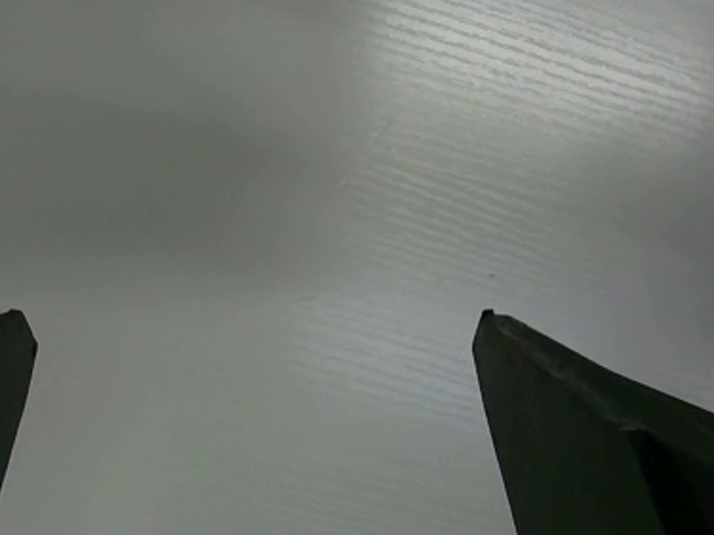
- How far off is the spot at pixel x=589, y=267 from whoever took this picture?
- ~9.6 inches
- How distant is the spot at pixel x=697, y=337 from the spot at pixel x=79, y=305?
- ~8.0 inches
- How far would I have to move to get from the spot at pixel x=615, y=94 to the spot at pixel x=589, y=267 in a straight line?
- ~2.2 inches
- What is the Euclidean distance between the spot at pixel x=456, y=136 and the spot at pixel x=535, y=136?
- ~0.9 inches
